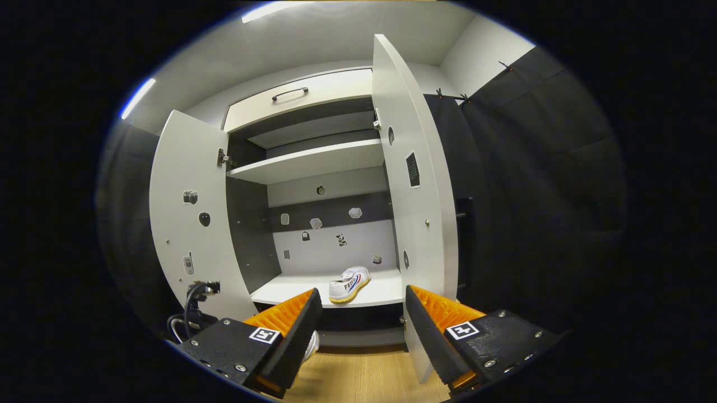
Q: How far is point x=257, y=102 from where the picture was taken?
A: Approximately 42.5 centimeters
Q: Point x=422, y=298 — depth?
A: Approximately 11.9 centimeters
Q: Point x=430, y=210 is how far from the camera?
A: Approximately 16.1 centimeters
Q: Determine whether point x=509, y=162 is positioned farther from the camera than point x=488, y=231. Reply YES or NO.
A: NO
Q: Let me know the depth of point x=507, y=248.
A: Approximately 68.5 centimeters
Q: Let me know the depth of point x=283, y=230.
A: Approximately 68.3 centimeters
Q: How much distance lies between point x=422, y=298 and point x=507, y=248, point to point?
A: Approximately 94.4 centimeters
